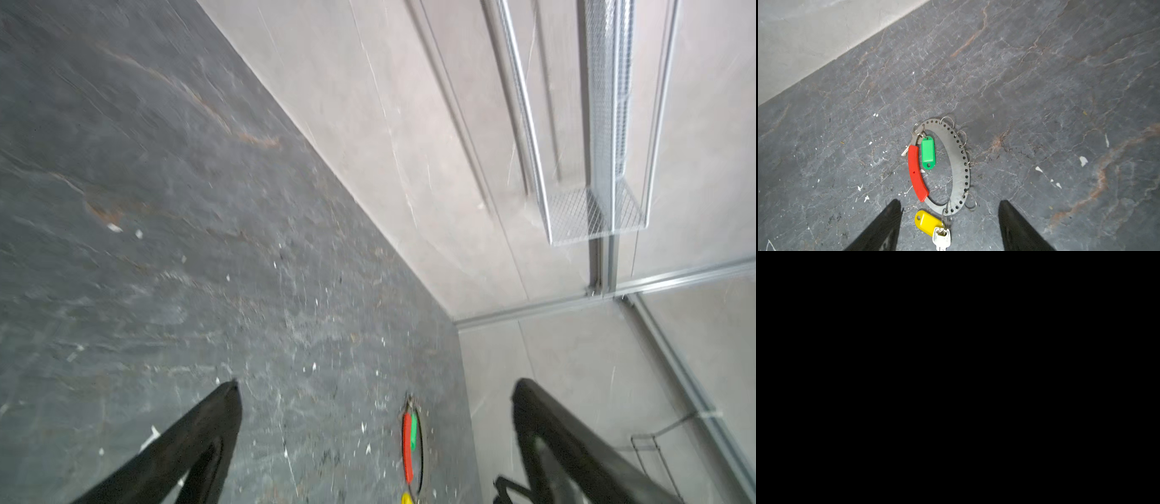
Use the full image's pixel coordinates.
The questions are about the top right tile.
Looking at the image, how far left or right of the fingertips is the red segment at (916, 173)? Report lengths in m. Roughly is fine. My estimate is 0.05 meters left.
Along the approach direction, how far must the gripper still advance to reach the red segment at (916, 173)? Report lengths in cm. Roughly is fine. That'd be 10 centimeters.
